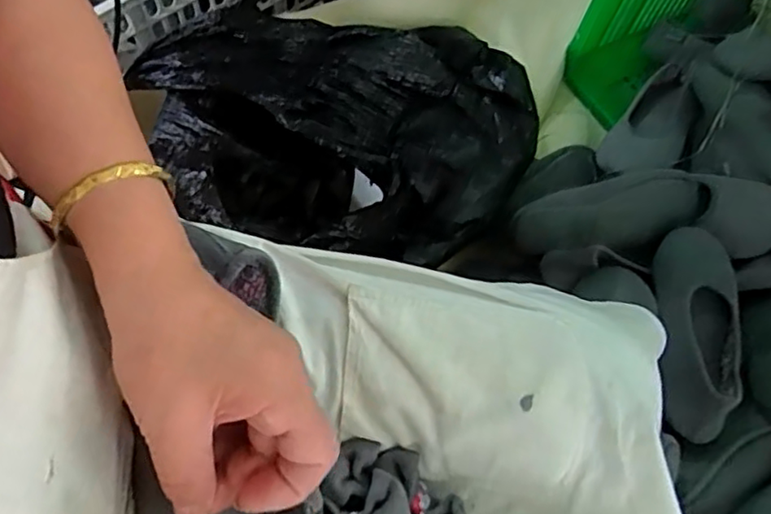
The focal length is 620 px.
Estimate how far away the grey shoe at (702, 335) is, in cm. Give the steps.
Edges: (690, 226), (709, 442)
True size across the line of sight ≈ 24.4 cm
Apparent size = √((709 - 690)² + (442 - 226)²) = 217 px
Distance = focal length × true size / apparent size = 620 × 24.4 / 217 = 69.7 cm
